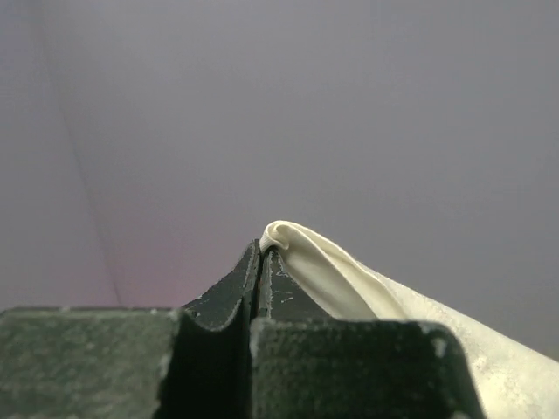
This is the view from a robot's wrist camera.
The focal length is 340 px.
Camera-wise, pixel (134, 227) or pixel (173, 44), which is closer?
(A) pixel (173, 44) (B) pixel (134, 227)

A

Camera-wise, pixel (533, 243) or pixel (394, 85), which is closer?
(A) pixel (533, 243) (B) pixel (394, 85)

B

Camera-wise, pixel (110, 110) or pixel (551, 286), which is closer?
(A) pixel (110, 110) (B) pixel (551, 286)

A

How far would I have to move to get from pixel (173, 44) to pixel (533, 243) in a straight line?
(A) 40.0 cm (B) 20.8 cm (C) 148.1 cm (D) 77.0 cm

D

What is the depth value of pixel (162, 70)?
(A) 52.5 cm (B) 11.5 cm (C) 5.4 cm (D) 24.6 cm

A

